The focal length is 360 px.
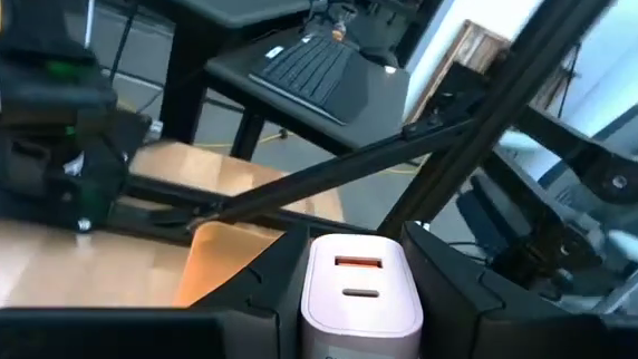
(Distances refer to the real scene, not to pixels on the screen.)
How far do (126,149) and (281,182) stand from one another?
0.684 feet

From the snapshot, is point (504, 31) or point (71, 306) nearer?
point (71, 306)

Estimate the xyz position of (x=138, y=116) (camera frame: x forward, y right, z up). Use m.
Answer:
(0.477, -0.240, 0.084)

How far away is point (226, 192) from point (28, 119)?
0.769 feet

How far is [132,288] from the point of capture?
1.065 feet

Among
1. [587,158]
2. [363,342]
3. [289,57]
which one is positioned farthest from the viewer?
[289,57]

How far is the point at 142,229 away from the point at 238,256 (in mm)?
100

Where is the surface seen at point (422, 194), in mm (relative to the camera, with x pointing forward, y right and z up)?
(367, 105, -15)

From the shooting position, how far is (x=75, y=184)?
0.333 meters

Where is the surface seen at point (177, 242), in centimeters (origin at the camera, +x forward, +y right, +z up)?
(37.3, -14.6, -6.5)

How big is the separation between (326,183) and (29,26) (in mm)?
256

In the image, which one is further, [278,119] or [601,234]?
[278,119]

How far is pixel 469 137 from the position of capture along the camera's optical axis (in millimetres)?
320

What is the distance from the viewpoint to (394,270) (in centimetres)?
9.5

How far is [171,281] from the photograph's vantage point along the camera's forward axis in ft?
1.131

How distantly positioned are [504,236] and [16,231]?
4.477 feet

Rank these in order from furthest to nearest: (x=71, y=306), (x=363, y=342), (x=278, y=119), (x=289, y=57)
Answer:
(x=289, y=57) > (x=278, y=119) > (x=71, y=306) > (x=363, y=342)

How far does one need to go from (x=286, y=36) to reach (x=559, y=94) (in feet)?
9.792

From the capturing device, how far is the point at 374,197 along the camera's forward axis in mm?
2082

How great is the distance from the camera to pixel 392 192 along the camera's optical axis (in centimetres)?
221.8

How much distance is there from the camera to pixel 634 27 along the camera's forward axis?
7.732 ft

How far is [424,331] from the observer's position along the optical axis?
85 millimetres

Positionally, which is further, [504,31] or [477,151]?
[504,31]
